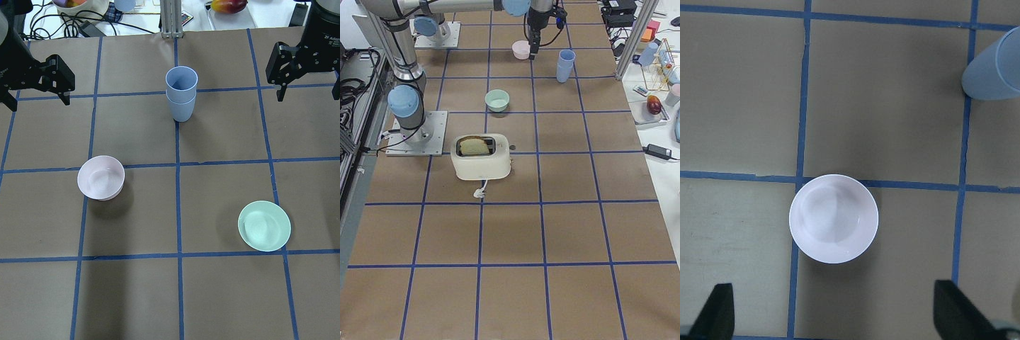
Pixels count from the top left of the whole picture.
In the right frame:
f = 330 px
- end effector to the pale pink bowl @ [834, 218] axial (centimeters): 31.7
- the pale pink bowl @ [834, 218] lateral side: right
